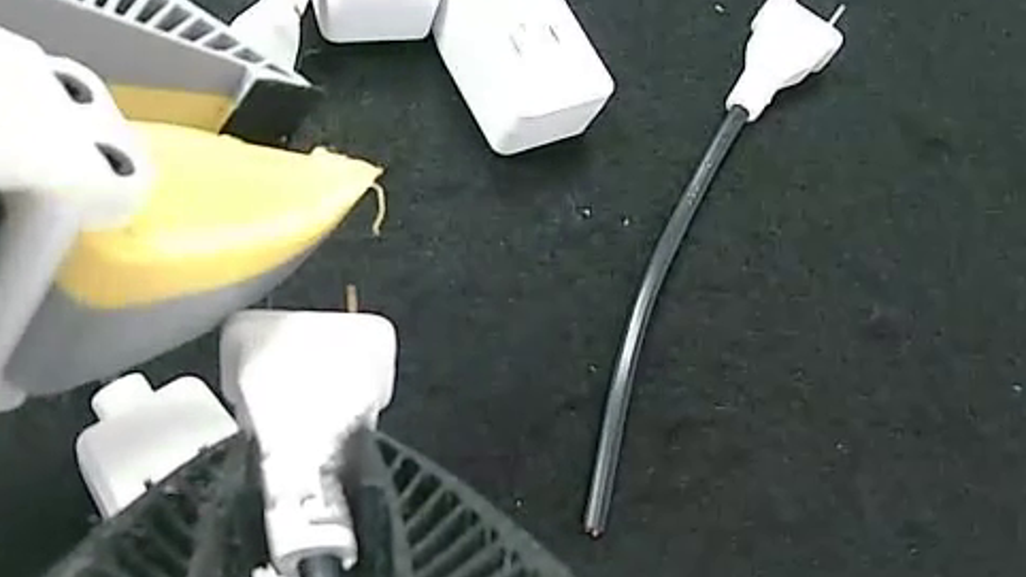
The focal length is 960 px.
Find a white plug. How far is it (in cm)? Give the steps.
Location: (524, 64)
Opposite edges: (452, 73), (567, 9)
Span in the image = √((567 − 452)² + (73 − 9)²) = 132 px
Actual span ≈ 3.2 cm
Depth = focal length × actual span ÷ span in the image = 960 × 3.2 ÷ 132 = 23.3 cm
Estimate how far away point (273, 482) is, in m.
0.122
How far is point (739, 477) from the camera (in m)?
0.220
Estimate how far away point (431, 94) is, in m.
0.247
